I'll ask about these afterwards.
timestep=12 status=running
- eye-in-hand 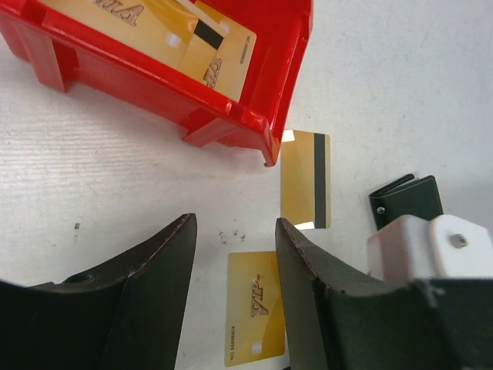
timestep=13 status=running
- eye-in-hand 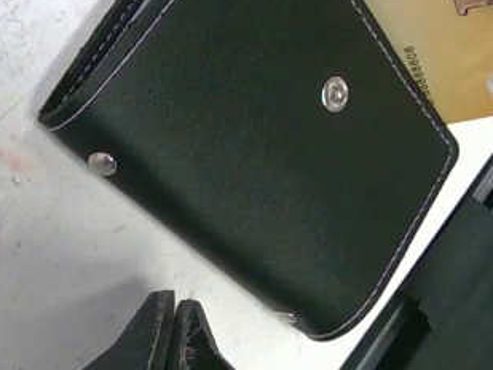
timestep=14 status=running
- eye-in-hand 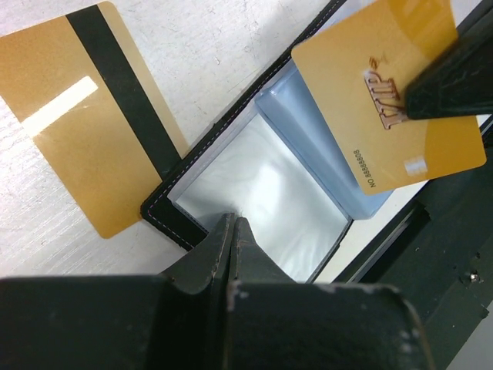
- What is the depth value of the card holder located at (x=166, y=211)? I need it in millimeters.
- 141 mm.
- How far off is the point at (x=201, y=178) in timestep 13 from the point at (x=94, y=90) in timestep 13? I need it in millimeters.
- 33 mm.
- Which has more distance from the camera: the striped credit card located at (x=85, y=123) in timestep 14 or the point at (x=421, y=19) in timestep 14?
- The striped credit card located at (x=85, y=123) in timestep 14.
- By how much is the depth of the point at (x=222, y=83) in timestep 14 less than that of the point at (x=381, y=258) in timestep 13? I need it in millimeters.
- 39 mm.
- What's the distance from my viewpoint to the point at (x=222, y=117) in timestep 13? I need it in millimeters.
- 150 mm.
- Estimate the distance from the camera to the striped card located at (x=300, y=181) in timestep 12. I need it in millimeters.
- 262 mm.
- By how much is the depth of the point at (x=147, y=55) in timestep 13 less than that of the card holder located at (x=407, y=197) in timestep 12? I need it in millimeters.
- 158 mm.
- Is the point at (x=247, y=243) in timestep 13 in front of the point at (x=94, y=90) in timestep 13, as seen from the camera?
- No.
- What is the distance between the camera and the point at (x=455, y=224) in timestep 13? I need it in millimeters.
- 254 mm.
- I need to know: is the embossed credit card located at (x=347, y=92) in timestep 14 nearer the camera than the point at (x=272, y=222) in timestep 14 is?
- Yes.
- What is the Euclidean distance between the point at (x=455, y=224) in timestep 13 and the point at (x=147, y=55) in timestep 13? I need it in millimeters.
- 162 mm.
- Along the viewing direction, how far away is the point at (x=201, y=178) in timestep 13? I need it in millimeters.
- 149 mm.
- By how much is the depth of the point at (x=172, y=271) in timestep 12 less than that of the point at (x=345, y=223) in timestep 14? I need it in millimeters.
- 83 mm.
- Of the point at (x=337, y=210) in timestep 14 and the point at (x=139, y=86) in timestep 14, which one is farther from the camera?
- The point at (x=337, y=210) in timestep 14.
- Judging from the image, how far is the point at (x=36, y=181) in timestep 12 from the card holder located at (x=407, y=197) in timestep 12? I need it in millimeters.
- 306 mm.
